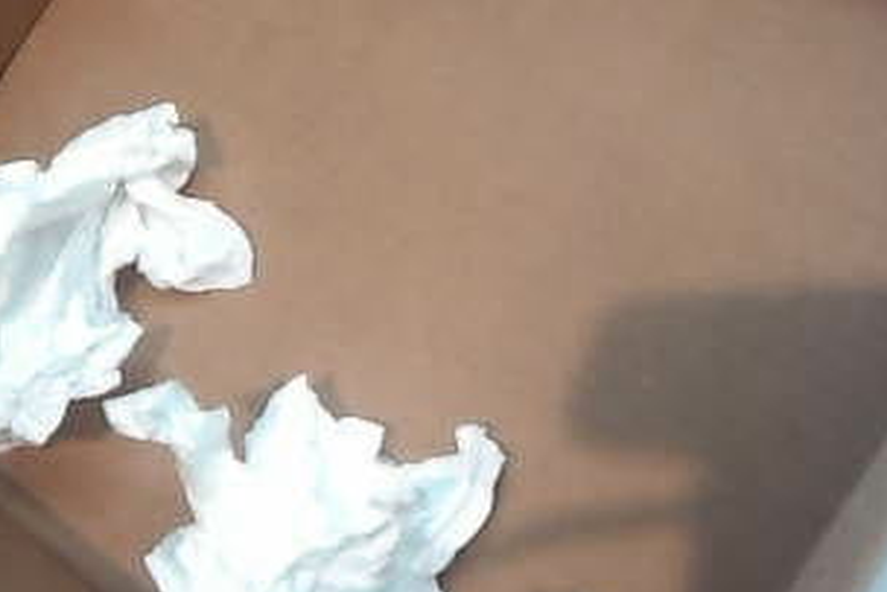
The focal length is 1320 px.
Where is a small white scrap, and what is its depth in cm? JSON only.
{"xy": [296, 587], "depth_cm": 19.4}
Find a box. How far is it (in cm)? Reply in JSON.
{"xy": [672, 39], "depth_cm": 23.1}
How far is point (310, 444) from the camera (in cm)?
21.7
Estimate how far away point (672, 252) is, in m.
0.22
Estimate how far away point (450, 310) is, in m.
0.23
